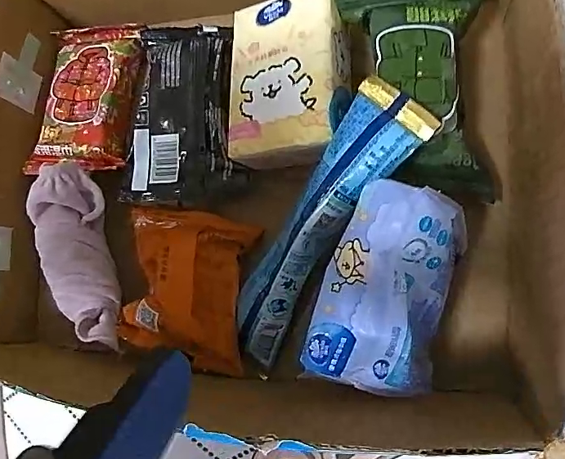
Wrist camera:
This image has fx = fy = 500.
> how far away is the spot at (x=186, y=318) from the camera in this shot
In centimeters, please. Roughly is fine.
Estimated at 25 centimeters.
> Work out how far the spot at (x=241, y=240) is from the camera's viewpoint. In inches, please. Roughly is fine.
Around 11 inches.
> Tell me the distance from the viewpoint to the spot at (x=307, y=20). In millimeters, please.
I'd estimate 250 millimeters.
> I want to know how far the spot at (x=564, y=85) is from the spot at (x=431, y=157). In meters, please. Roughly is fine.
Close to 0.08 meters.
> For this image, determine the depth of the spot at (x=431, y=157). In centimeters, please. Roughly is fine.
Close to 23 centimeters.
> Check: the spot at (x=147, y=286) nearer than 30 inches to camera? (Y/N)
Y
